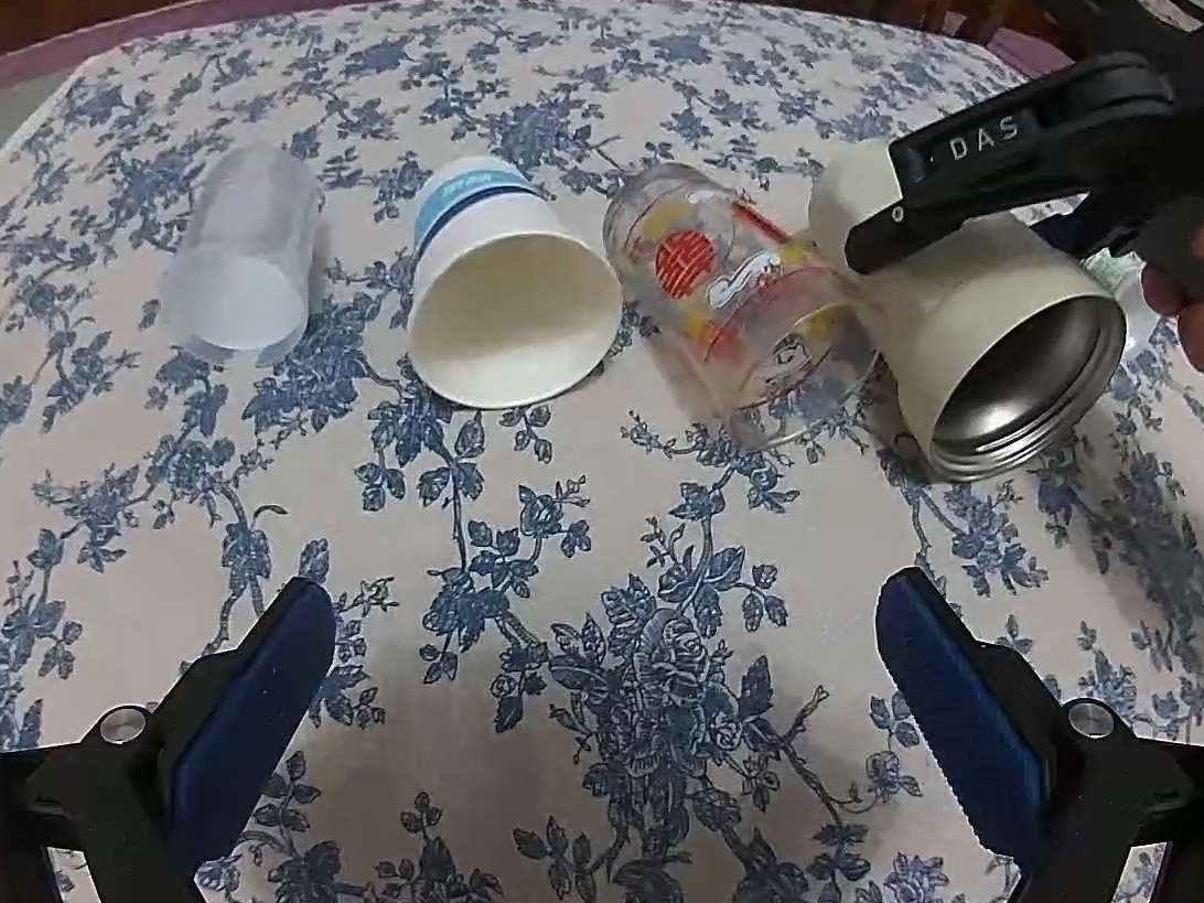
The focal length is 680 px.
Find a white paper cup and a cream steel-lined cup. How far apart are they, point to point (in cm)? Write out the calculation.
White paper cup: pixel (497, 300), depth: about 21.7 cm
Cream steel-lined cup: pixel (973, 312), depth: about 19.1 cm
Gap in the image plane: about 15.1 cm
Depth gap = 21.7 - 19.1 = 2.6 cm
Distance = sqrt(gap in the image plane^2 + depth gap^2) = sqrt(15.1^2 + 2.6^2) = 15.3 cm
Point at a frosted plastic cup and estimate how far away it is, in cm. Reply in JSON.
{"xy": [238, 268], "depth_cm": 22.9}
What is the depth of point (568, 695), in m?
0.18
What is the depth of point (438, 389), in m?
0.23
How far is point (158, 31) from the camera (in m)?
0.81
